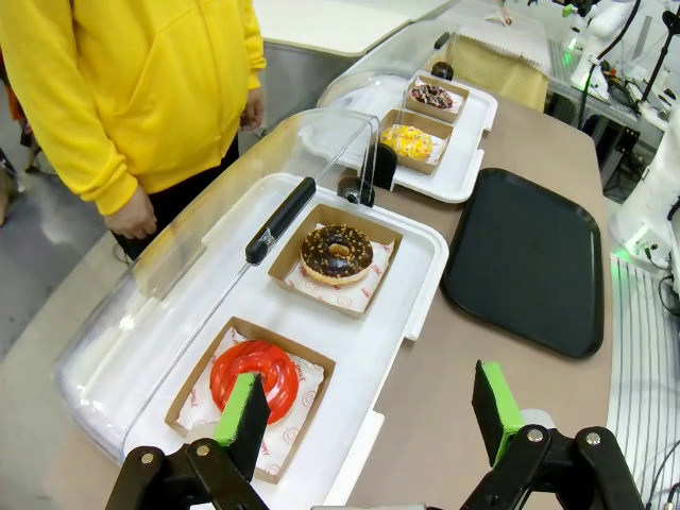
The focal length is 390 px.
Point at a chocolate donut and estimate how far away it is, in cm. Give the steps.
Pixel: (336, 250)
Edges: (302, 254), (372, 254)
Apparent span = 372 - 302 = 70 px
Actual span: about 9.1 cm
Depth = focal length * actual span / apparent span = 390 * 9.1 / 70 = 50.7 cm
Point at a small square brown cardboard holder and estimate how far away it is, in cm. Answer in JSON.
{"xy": [249, 329], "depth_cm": 41.7}
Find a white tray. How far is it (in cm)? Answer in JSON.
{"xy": [362, 345], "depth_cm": 44.6}
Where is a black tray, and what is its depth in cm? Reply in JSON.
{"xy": [523, 270], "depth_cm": 54.0}
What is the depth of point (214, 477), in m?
0.078
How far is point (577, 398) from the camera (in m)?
0.415
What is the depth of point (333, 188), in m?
0.601
